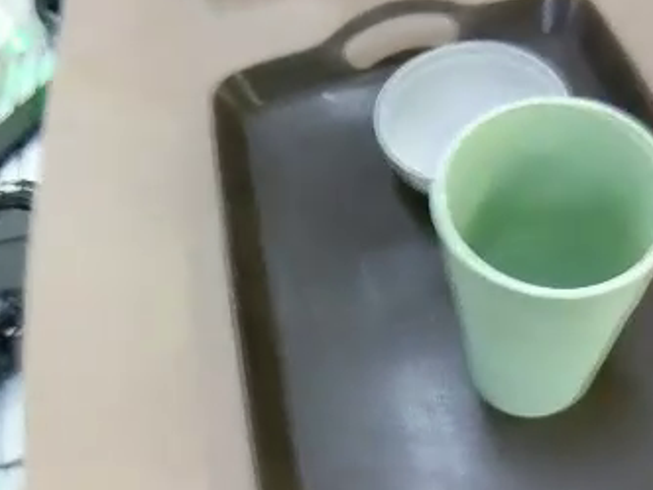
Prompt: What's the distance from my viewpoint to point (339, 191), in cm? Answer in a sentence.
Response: Measured from the camera, point (339, 191) is 46.3 centimetres away.

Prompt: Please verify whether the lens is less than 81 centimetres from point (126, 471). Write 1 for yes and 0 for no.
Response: 1

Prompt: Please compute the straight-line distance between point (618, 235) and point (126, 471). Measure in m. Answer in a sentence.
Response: distance from point (618, 235) to point (126, 471) is roughly 0.300 metres

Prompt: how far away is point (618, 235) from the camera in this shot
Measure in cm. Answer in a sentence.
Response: Point (618, 235) has a depth from the camera of 28.7 centimetres.

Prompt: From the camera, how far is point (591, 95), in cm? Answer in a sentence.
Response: From where the picture was taken, point (591, 95) is about 46.7 centimetres away.

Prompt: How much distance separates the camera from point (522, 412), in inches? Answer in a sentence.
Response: The range from the camera to point (522, 412) is 13.9 inches.

